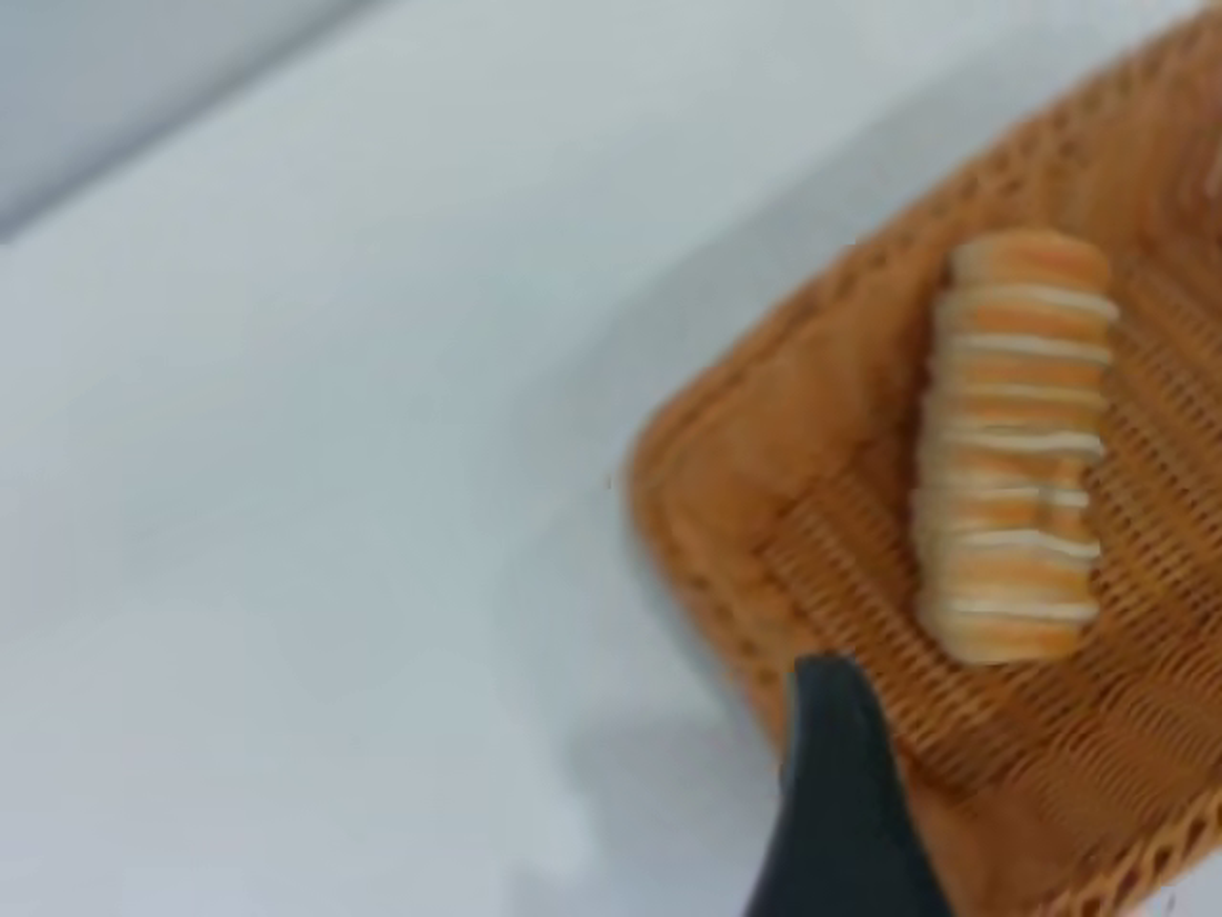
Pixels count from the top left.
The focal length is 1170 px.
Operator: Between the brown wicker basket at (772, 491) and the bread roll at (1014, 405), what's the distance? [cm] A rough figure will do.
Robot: ~10 centimetres
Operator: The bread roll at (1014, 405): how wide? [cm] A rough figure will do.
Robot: ~6 centimetres
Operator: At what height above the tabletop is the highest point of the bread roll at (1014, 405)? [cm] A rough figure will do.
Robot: ~9 centimetres
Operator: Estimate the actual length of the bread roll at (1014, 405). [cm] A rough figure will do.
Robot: ~15 centimetres
